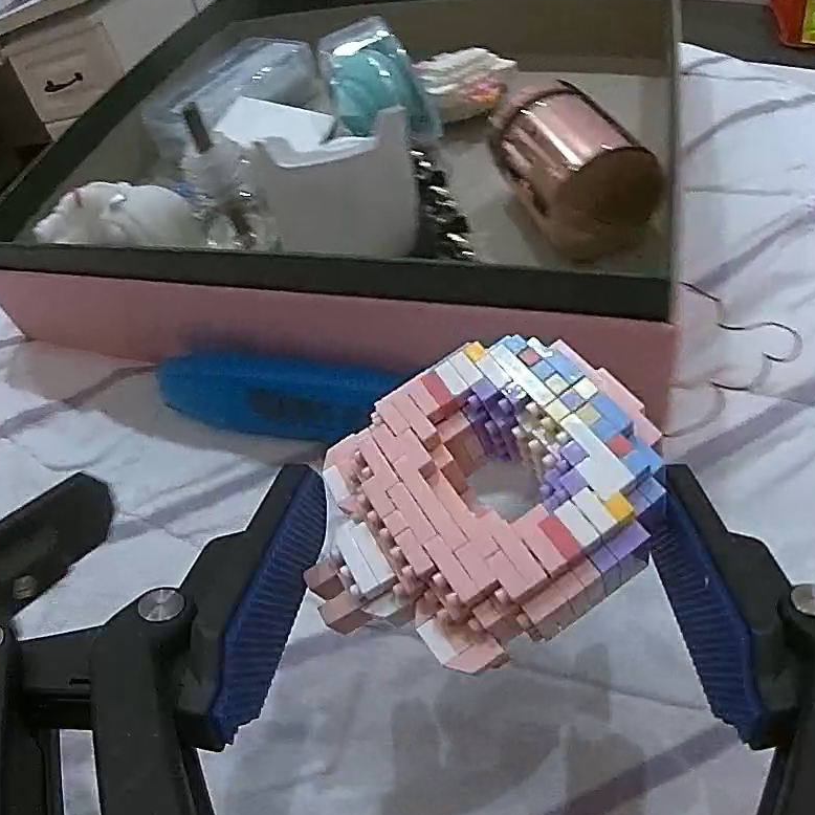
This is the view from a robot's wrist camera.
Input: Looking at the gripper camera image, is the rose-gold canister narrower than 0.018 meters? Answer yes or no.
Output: no
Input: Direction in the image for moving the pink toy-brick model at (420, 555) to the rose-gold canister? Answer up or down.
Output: up
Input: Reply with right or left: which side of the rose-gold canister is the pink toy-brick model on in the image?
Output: left
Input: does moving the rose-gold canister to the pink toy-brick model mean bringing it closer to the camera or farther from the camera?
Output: closer
